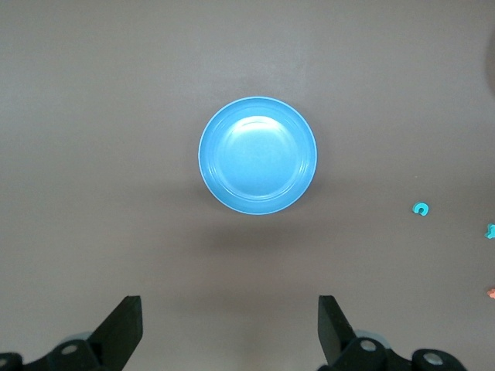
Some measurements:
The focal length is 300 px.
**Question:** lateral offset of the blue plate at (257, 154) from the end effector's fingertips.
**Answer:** Right: 2.2 cm.

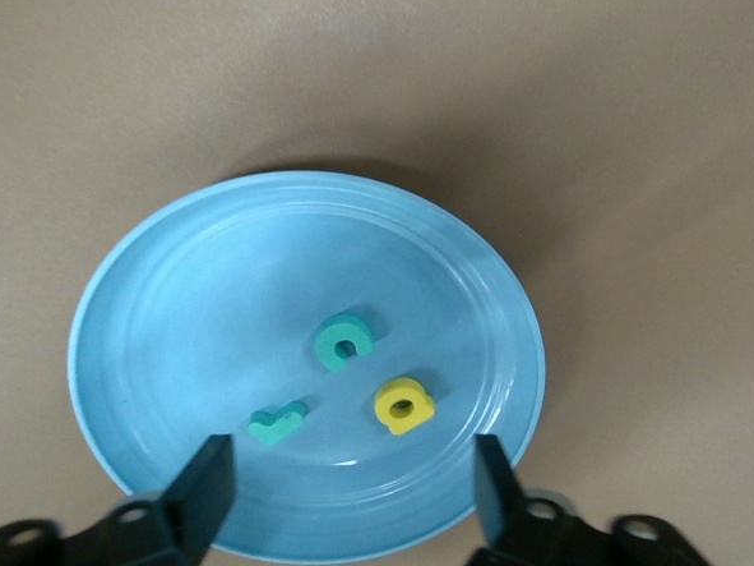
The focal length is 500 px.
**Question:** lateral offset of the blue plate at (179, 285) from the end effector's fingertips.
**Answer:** Left: 7.6 cm.

